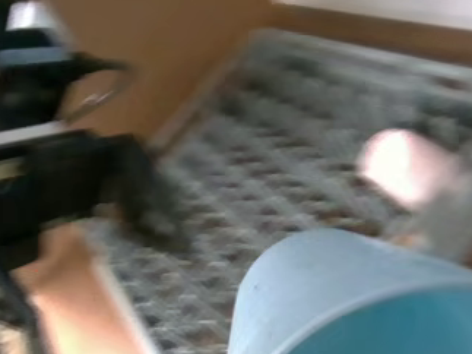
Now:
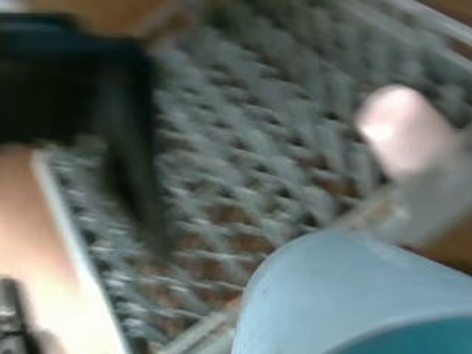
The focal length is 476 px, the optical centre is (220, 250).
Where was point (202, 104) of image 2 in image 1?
[229, 183]
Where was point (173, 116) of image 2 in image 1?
[206, 199]
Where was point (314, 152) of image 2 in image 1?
[336, 204]
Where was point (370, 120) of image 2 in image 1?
[370, 163]
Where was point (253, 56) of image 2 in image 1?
[265, 132]
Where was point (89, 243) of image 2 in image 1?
[151, 325]
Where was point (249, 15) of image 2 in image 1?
[255, 98]
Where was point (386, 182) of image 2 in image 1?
[401, 214]
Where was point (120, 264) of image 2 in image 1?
[182, 340]
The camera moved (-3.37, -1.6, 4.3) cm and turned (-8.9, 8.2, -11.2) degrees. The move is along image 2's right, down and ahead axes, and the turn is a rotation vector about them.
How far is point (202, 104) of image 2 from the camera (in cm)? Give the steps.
Match in image 1: (229, 183)
Lens distortion: small
Without the rotation = (229, 183) rotated by (8.9, -8.2, 11.2) degrees = (181, 101)
Disparity in x = 181 - 202 = -21 px
Pixels from centre = 181 - 220 = -39 px
Depth = (focal length * move right - pixels from centre * move ahead) / disparity = (476 * (-3.37) - (-39) * 4.3) / (-21) = (-1604.12 - (-167.7)) / (-21) = -1436.42 / (-21) = 68.4 cm
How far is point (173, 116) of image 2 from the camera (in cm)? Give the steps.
Match in image 1: (206, 199)
Lens distortion: small
Without the rotation = (206, 199) rotated by (8.9, -8.2, 11.2) degrees = (154, 113)
Disparity in x = 154 - 173 = -19 px
Pixels from centre = 154 - 220 = -66 px
Depth = (focal length * move right - pixels from centre * move ahead) / disparity = (476 * (-3.37) - (-66) * 4.3) / (-19) = (-1604.12 - (-283.8)) / (-19) = -1320.32 / (-19) = 69.5 cm
